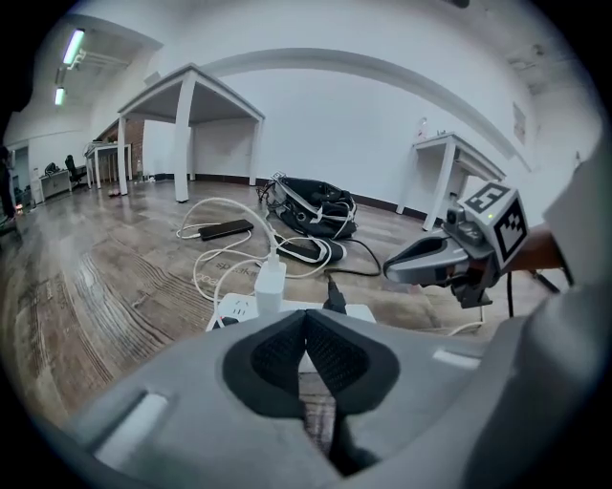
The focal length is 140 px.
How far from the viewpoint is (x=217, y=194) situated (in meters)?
0.898

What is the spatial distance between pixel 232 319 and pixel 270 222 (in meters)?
0.454

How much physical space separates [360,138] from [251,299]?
61.80 inches

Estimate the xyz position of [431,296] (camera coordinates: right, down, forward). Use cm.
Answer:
(30.7, 13.5, 27.3)

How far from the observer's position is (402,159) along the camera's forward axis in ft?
3.843

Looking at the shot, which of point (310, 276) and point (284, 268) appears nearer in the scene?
point (284, 268)

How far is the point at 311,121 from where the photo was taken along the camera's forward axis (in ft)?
3.819

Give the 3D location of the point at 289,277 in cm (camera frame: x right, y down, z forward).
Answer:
(-3.2, 7.4, 28.7)

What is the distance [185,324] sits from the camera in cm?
15.3

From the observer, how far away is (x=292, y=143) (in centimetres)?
127.8

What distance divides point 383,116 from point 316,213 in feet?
4.742

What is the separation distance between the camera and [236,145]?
1.333 metres

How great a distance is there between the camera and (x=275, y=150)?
1.322 meters

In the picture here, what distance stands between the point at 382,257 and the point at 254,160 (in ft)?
4.897

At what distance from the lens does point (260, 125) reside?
3.909 feet

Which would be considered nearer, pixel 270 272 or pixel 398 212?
pixel 270 272

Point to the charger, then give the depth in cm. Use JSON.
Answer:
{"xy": [270, 284], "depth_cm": 14.1}

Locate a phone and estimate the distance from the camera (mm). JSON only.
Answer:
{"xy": [227, 229], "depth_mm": 411}

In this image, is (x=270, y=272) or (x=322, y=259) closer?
(x=270, y=272)
